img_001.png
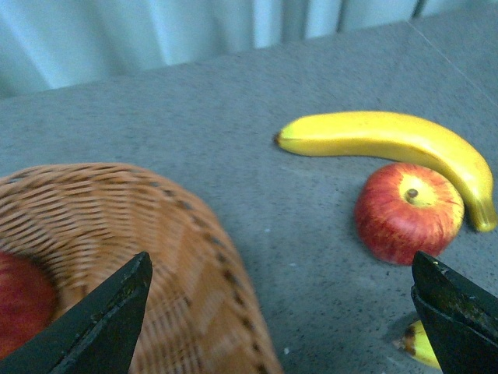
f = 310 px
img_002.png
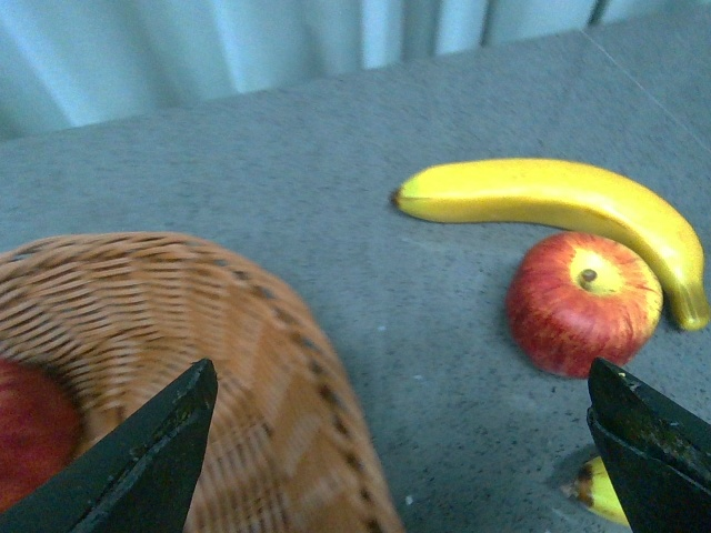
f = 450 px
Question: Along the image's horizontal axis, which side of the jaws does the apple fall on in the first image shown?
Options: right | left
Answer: right

